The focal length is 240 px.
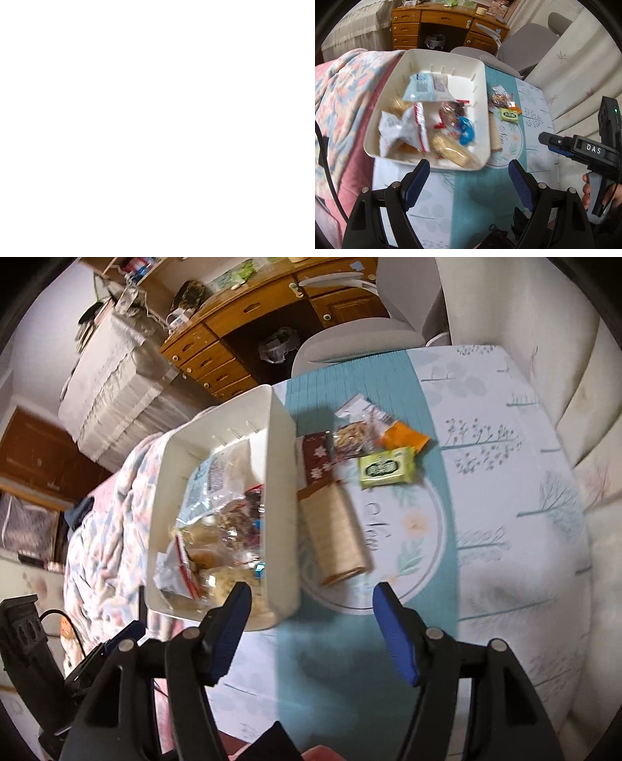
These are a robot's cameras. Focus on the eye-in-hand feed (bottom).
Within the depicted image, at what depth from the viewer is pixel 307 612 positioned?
11.20 inches

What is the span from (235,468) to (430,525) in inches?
11.34

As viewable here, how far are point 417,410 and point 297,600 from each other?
0.990 ft

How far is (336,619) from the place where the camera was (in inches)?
10.60

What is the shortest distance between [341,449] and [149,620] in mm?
740

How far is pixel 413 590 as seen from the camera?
24.2 cm

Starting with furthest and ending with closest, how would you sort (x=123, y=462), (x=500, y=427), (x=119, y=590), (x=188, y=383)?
(x=123, y=462) → (x=188, y=383) → (x=119, y=590) → (x=500, y=427)

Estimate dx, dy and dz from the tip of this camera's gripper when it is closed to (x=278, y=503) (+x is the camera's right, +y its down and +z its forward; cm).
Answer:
(-3.9, -6.0, 13.5)

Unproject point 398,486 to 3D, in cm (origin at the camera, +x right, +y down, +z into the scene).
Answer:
(10.4, -4.7, 27.4)

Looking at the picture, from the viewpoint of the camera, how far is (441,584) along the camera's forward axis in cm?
23.1

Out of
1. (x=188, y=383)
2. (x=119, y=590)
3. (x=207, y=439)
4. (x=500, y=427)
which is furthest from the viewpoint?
(x=188, y=383)

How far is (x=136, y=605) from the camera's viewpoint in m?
0.658

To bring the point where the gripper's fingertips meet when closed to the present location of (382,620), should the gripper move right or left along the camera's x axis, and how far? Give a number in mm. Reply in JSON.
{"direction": "right", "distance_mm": 32}

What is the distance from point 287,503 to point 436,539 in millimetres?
182

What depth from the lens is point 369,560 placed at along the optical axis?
27.0cm

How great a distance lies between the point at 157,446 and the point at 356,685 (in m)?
1.026

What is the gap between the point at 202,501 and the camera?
1.047 feet

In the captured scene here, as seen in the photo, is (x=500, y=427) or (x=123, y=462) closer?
(x=500, y=427)

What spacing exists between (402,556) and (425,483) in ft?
0.302

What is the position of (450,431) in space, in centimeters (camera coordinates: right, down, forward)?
(18.3, -12.3, 25.9)

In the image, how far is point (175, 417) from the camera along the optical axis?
126.8 centimetres

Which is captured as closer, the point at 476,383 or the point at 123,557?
the point at 476,383

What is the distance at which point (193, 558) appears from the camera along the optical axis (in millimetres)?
320

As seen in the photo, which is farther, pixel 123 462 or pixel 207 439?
pixel 123 462

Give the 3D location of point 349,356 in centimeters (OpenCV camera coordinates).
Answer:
(6.6, -29.7, 34.0)

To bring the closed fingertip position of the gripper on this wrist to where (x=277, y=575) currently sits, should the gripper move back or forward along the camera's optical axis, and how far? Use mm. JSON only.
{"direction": "forward", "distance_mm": 110}

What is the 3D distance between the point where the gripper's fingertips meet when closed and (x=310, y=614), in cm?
17.1
